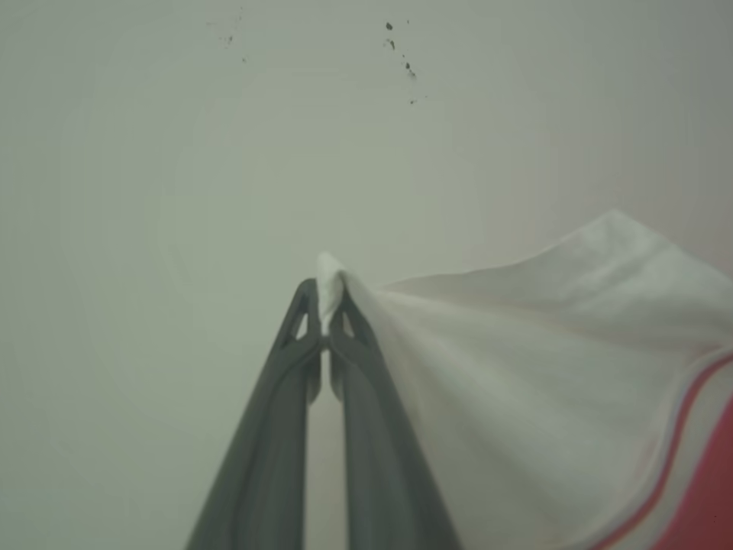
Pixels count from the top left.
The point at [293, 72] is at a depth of 22 centimeters.
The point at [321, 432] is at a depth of 23 centimeters.
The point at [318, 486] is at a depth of 22 centimeters.
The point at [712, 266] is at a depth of 21 centimeters.
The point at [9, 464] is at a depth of 22 centimeters.
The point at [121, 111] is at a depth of 23 centimeters.
